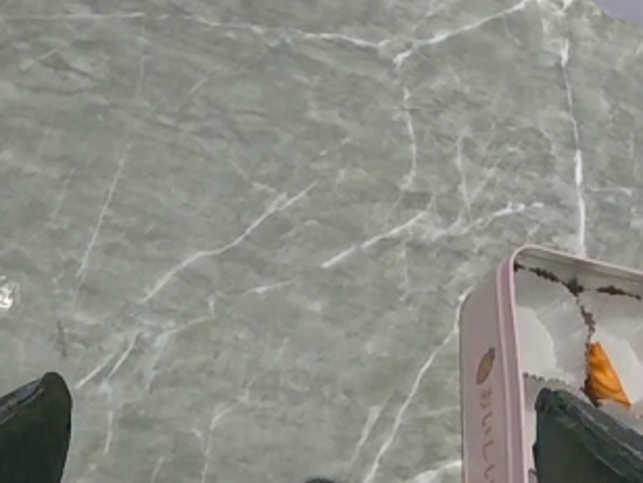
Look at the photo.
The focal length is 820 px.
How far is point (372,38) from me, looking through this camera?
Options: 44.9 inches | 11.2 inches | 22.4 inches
22.4 inches
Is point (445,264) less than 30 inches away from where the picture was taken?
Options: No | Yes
Yes
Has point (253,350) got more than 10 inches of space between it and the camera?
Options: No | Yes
Yes
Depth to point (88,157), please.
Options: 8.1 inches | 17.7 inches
17.7 inches
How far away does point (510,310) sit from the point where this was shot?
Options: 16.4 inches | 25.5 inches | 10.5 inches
16.4 inches
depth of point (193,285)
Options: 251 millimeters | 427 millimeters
427 millimeters
